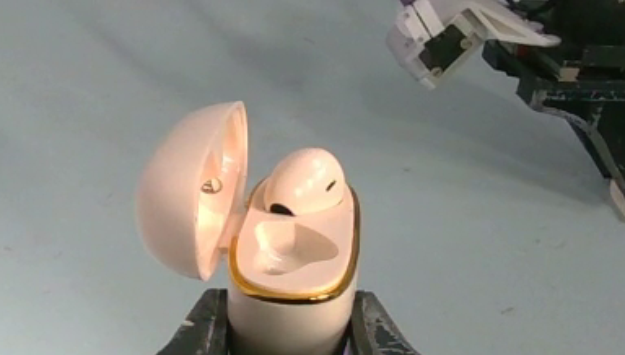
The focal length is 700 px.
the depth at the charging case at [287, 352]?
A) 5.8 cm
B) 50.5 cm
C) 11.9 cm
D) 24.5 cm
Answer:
C
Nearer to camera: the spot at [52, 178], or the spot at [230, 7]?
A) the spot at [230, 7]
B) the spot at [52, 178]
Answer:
B
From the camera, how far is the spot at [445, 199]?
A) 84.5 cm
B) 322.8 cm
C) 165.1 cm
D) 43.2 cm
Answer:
D
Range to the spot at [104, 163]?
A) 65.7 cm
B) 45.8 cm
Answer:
B
